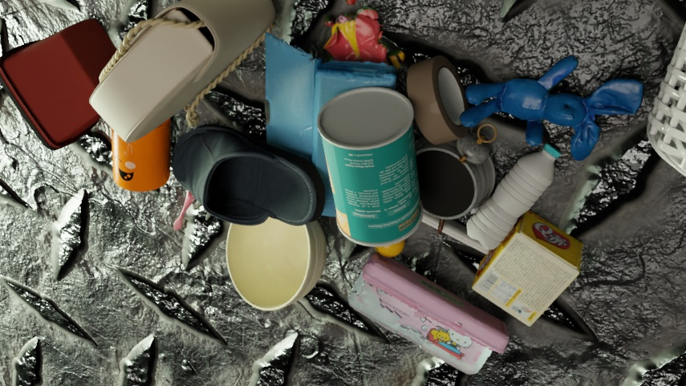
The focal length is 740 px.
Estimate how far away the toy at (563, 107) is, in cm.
77.9
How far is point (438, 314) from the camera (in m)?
0.903
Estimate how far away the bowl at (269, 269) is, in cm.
97.7
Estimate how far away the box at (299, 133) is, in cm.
88.1
